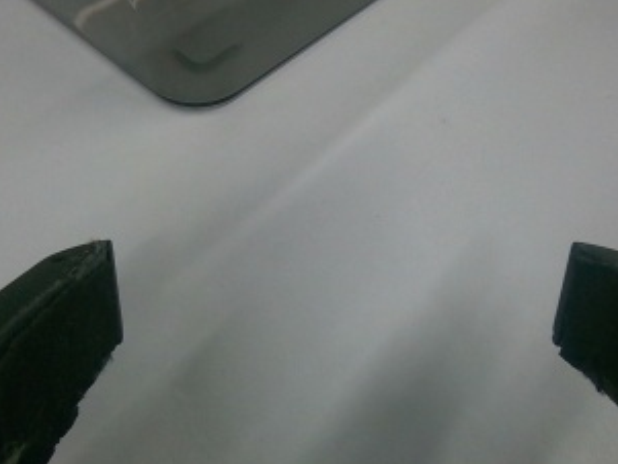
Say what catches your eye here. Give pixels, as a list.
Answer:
- clear box (212,33)

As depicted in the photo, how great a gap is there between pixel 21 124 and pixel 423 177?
0.468 ft

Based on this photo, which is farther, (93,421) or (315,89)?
(315,89)

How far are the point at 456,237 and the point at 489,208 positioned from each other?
0.017 metres

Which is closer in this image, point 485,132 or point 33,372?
point 33,372

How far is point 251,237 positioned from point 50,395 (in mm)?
78

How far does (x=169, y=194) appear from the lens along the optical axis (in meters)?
0.144

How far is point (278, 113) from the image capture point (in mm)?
164

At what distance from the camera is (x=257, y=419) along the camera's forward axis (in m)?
0.113

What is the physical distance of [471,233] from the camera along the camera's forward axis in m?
0.145

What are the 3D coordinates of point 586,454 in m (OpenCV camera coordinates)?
(0.071, 0.057, 0.115)

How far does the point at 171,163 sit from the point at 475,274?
0.343 ft

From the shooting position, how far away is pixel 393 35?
0.190 m

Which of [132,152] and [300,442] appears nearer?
[300,442]

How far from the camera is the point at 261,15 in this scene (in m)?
0.189

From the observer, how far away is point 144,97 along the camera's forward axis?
0.537 ft

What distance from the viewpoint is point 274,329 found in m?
0.125

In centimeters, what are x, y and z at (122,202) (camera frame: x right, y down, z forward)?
(-6.0, -1.0, 14.1)
